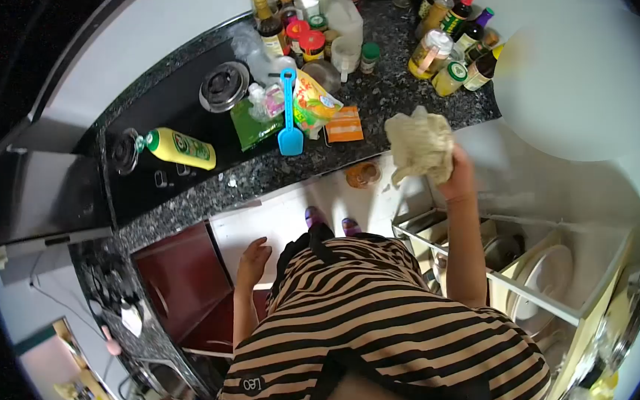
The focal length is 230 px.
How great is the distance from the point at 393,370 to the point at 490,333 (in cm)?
11.0

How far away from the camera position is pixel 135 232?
2.103ft

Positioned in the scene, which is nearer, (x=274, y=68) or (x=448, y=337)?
(x=448, y=337)

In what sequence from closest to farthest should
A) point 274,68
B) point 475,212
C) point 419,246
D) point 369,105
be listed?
point 475,212, point 274,68, point 369,105, point 419,246

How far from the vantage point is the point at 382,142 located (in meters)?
0.580

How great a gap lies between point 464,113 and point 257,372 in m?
0.776

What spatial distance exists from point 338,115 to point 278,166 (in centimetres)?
20.6

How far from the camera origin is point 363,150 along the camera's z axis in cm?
58.5

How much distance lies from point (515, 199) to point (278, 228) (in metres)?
1.333

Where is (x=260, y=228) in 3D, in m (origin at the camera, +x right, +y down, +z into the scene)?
(-0.368, 0.175, 1.386)

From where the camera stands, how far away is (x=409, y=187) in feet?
4.454

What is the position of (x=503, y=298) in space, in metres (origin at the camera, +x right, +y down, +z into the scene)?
(0.442, 0.239, 0.385)

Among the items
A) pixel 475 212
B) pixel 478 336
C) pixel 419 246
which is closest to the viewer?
pixel 478 336

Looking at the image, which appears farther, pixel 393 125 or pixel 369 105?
pixel 369 105

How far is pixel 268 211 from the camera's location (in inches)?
54.08

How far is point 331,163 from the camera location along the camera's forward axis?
58.9 centimetres

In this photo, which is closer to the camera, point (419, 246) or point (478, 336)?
point (478, 336)

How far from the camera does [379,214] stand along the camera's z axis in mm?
1423

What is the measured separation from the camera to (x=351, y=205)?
1.415 metres

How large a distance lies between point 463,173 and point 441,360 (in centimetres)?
31.5

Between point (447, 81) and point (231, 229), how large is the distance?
4.640ft

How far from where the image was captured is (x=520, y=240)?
58.2 centimetres

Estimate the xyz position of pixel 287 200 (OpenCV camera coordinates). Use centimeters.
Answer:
(-19.6, 0.1, 137.6)
